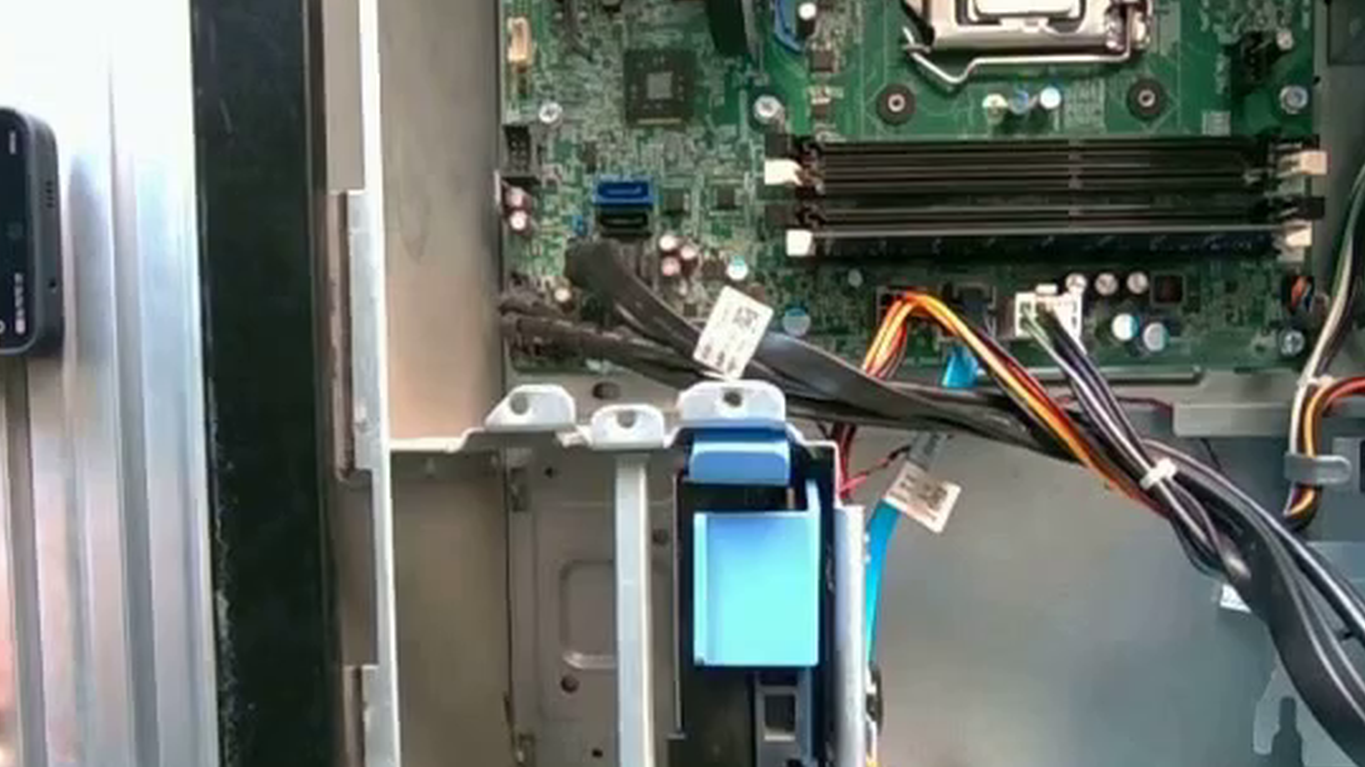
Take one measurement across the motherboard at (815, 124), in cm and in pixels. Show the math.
Real size ≈ 24.0 cm
Opposite edges: (505, 124), (1313, 124)
Apparent size = 1313 - 505 = 808 px
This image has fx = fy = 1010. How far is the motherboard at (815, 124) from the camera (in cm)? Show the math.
Distance from the camera = focal length × real size / apparent size = 1010 × 24.0 / 808 = 30.0 cm
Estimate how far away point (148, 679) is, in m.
0.34
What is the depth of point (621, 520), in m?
0.17
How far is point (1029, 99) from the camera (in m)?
0.29
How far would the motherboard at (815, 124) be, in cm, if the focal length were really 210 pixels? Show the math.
Distance from the camera = focal length × real size / apparent size = 210 × 24.0 / 808 = 6.2 cm
